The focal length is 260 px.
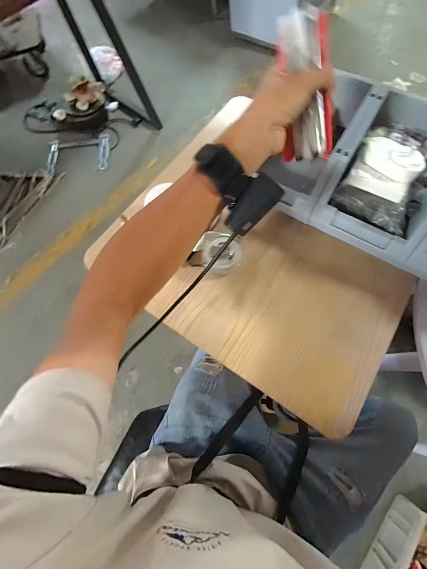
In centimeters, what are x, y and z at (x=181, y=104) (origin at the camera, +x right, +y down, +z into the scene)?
(-18.2, -110.4, 156.3)

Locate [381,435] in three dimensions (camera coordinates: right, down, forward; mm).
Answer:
(361, 319, 526)

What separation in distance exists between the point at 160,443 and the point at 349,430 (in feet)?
1.287

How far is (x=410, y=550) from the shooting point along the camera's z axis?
27.28 inches

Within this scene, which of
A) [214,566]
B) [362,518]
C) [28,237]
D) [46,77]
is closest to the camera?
[214,566]

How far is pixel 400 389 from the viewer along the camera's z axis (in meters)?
0.781

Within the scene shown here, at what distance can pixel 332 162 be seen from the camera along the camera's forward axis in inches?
13.55

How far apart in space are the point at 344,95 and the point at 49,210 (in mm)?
1503

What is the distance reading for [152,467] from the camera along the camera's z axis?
0.498 meters

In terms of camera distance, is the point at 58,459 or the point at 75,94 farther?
the point at 75,94

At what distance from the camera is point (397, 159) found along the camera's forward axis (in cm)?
34.4

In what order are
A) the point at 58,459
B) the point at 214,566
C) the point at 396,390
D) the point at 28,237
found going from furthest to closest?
the point at 28,237 > the point at 396,390 > the point at 214,566 > the point at 58,459

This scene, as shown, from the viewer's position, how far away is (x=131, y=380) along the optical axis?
1121mm

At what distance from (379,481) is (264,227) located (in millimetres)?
540

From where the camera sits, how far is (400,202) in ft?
1.129

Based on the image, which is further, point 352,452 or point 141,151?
point 141,151

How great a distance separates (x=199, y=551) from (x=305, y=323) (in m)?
0.277

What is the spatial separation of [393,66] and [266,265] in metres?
1.881

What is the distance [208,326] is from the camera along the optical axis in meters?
0.414

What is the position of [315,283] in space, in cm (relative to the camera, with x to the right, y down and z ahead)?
(16.9, -0.3, 40.4)

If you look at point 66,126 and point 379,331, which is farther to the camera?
point 66,126

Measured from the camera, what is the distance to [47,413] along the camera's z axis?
7.46 inches

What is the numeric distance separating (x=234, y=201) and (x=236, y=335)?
0.689 ft
